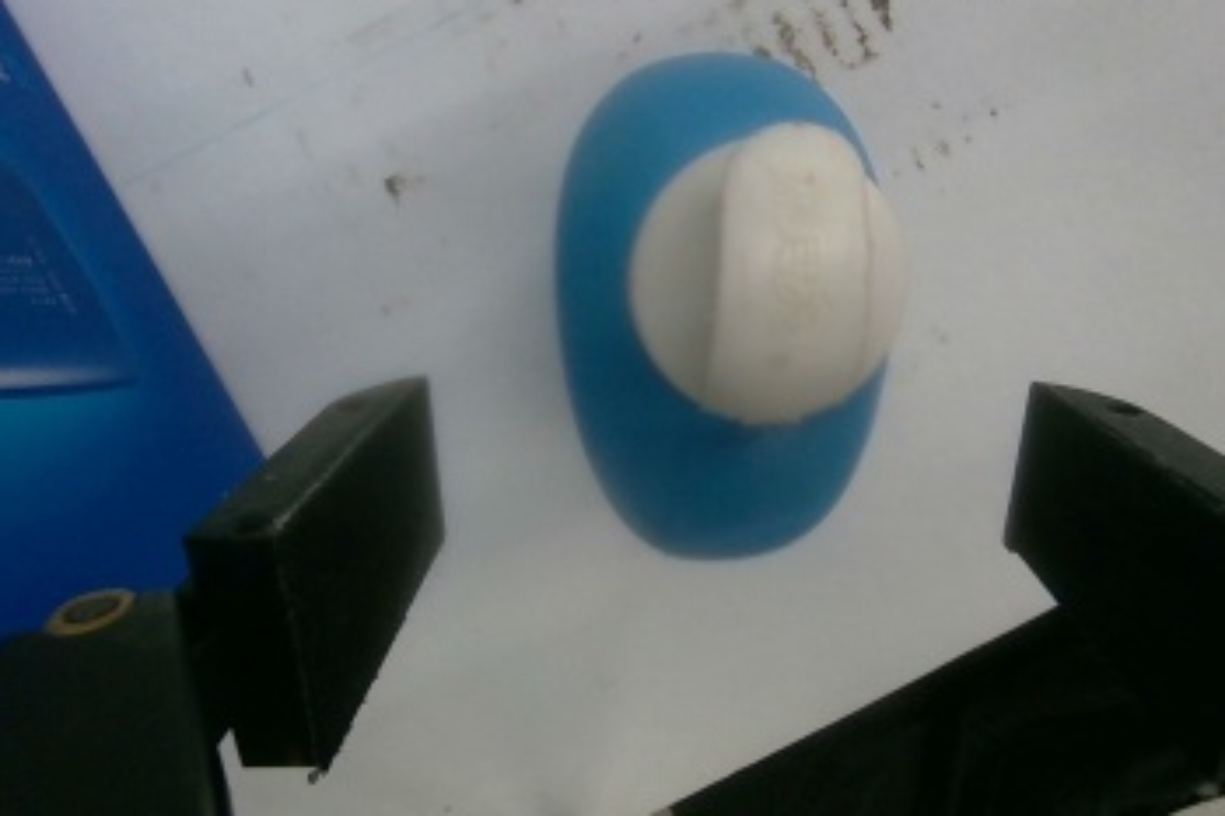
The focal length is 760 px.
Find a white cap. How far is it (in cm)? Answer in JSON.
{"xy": [768, 260], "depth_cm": 7.8}
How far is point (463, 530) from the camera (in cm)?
27.9
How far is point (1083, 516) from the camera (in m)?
0.09
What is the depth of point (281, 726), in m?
0.07
